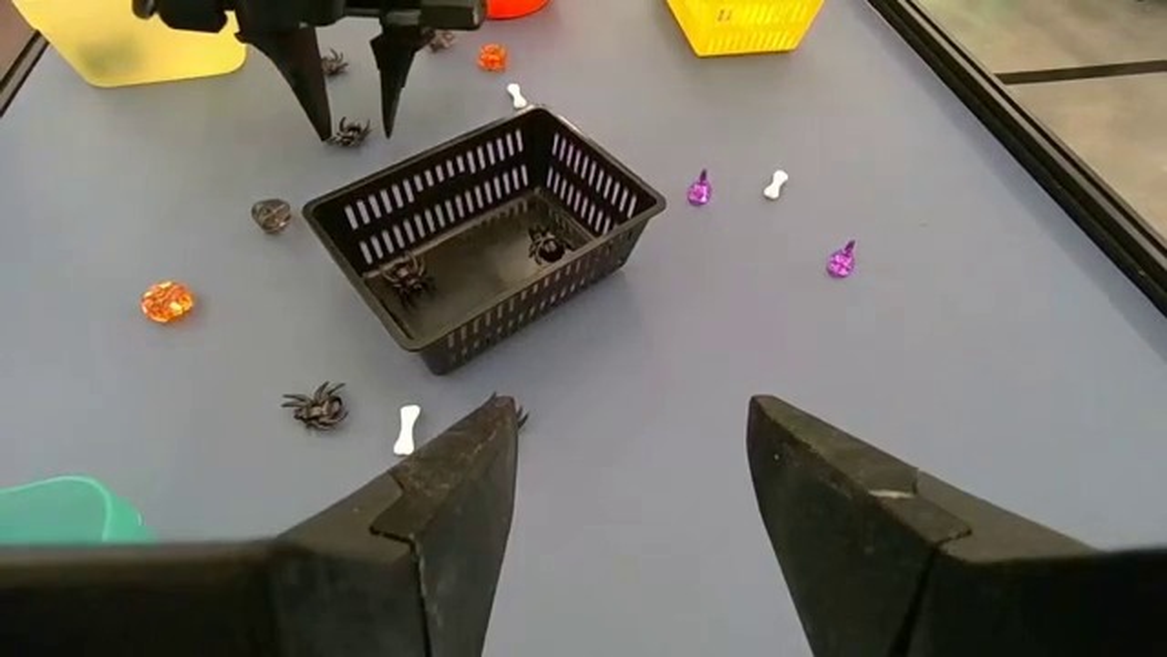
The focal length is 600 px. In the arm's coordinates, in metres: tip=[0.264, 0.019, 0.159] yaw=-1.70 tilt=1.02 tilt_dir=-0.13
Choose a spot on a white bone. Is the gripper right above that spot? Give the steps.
White bone: at (411, 411)
Going straight down, the gripper lands at: (603, 625)
Error right in the picture ~ -0.092 m
Error up in the picture ~ 0.093 m
Picture right, in the arm's axes = (cos(yaw), sin(yaw)) = (cos(-1.70), sin(-1.70)) = (-0.129, -0.992)
Picture up, in the arm's axes = (-sin(yaw), cos(yaw)) = (0.992, -0.129)
Move = error right * picture right + error up * picture up = -0.092 * (-0.129, -0.992) + 0.093 * (0.992, -0.129) = (0.104, 0.079) m
Goal = tip + move = (0.264, 0.019) + (0.104, 0.079) = (0.368, 0.098) m
Length of the move = sqrt(0.104**2 + 0.079**2) = 0.131 m
Lined up (within 0.02 m)? 0.131 >= 0.02, so no
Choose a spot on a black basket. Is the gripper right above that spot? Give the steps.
Black basket: at (447, 210)
Going straight down, the gripper lands at: (603, 625)
Error right in the picture ~ -0.087 m
Error up in the picture ~ 0.216 m
Picture right, in the arm's axes = (cos(yaw), sin(yaw)) = (cos(-1.70), sin(-1.70)) = (-0.129, -0.992)
Picture up, in the arm's axes = (-sin(yaw), cos(yaw)) = (0.992, -0.129)
Move = error right * picture right + error up * picture up = -0.087 * (-0.129, -0.992) + 0.216 * (0.992, -0.129) = (0.225, 0.058) m
Goal = tip + move = (0.264, 0.019) + (0.225, 0.058) = (0.489, 0.077) m
Length of the move = sqrt(0.225**2 + 0.058**2) = 0.232 m
Lined up (within 0.02 m)? 0.232 >= 0.02, so no
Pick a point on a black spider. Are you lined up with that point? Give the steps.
Black spider: at (407, 274)
Going straight down, the gripper lands at: (603, 625)
Error right in the picture ~ -0.108 m
Error up in the picture ~ 0.180 m
Picture right, in the arm's axes = (cos(yaw), sin(yaw)) = (cos(-1.70), sin(-1.70)) = (-0.129, -0.992)
Picture up, in the arm's axes = (-sin(yaw), cos(yaw)) = (0.992, -0.129)
Move = error right * picture right + error up * picture up = -0.108 * (-0.129, -0.992) + 0.180 * (0.992, -0.129) = (0.192, 0.084) m
Goal = tip + move = (0.264, 0.019) + (0.192, 0.084) = (0.456, 0.103) m
Length of the move = sqrt(0.192**2 + 0.084**2) = 0.210 m
Lined up (within 0.02 m)? 0.210 >= 0.02, so no
